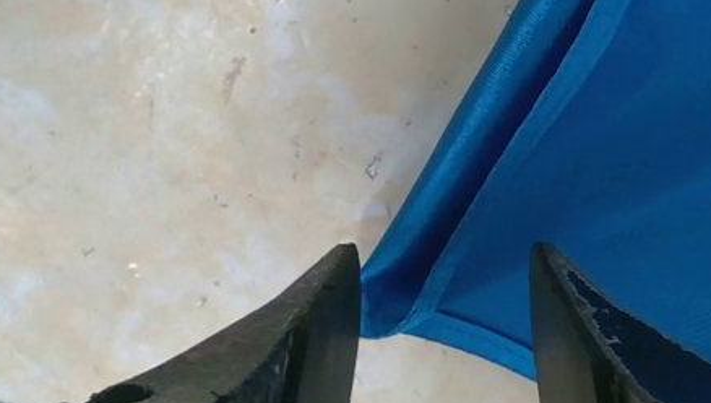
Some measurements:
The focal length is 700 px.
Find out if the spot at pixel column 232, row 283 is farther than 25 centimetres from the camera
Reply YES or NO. NO
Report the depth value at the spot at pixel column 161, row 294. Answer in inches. 7.6 inches
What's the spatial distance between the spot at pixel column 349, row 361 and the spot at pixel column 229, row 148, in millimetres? 67 millimetres
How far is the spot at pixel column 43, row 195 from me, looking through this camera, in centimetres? 18.3 centimetres
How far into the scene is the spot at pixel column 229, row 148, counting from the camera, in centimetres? 17.4 centimetres
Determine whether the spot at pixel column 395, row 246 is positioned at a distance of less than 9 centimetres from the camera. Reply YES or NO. NO
